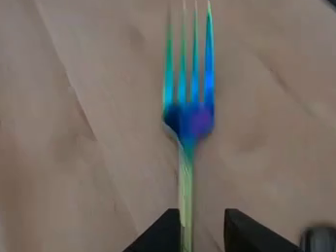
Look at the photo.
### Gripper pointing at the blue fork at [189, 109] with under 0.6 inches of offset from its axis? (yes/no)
No

